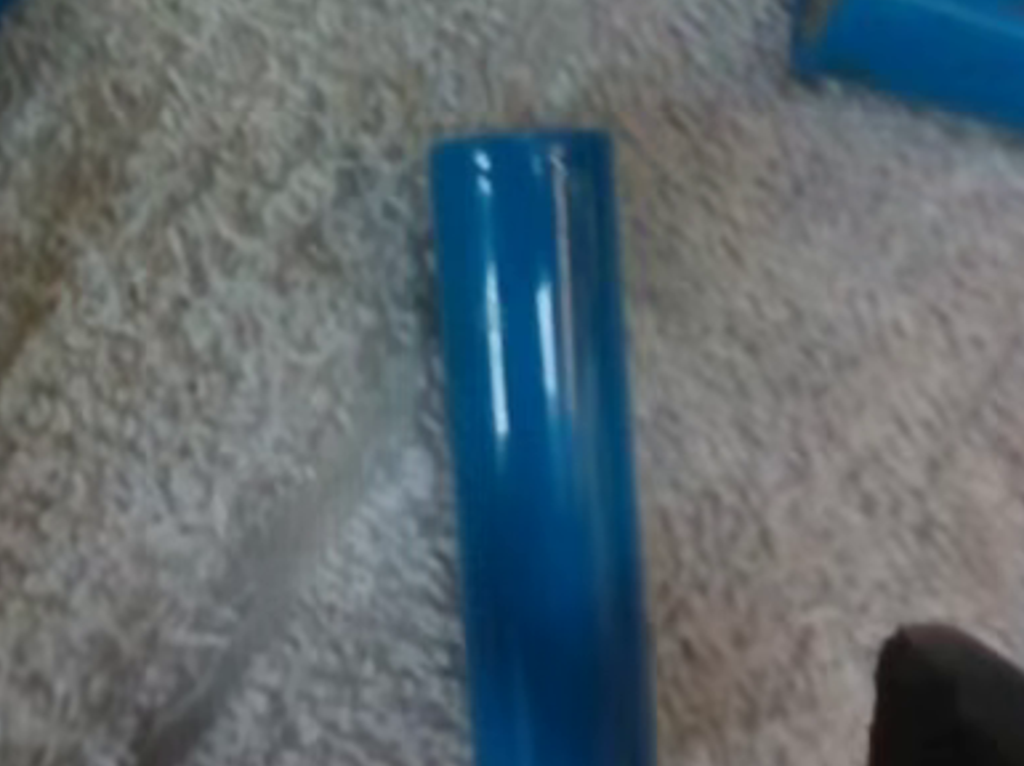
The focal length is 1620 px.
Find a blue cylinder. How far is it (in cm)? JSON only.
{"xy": [525, 214], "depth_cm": 15.1}
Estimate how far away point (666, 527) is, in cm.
16.7
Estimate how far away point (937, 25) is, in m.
0.16
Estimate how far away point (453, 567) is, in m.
0.17
